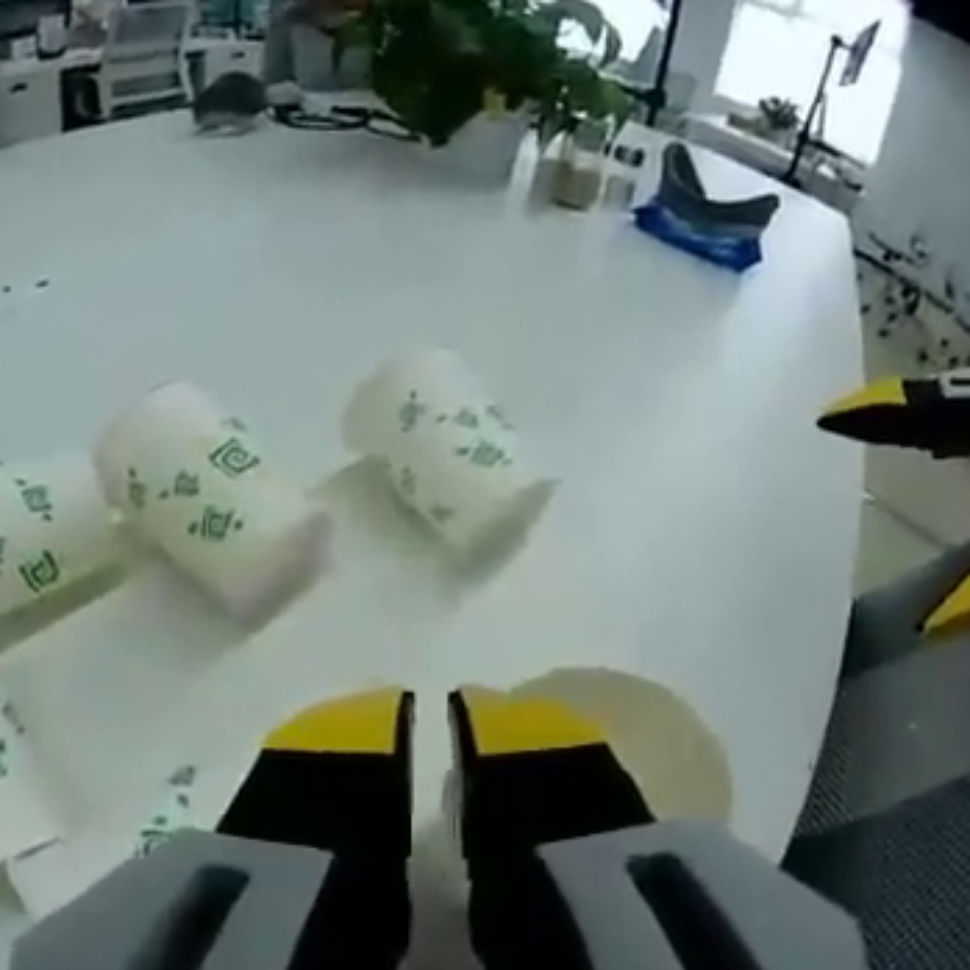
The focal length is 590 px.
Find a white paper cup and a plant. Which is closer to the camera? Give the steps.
White paper cup: at (421, 415), depth ≈ 24.8 cm
Plant: at (457, 40), depth ≈ 56.2 cm
Compare the depths: 24.8 < 56.2
Answer: white paper cup
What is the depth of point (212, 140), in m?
0.778
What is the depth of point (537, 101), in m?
0.669
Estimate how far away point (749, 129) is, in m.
3.186
